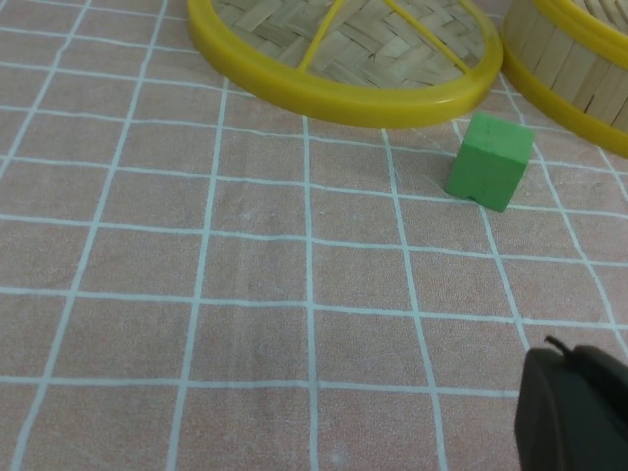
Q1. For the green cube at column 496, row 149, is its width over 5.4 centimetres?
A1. Nope

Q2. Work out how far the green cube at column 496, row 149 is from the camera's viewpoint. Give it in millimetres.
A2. 303

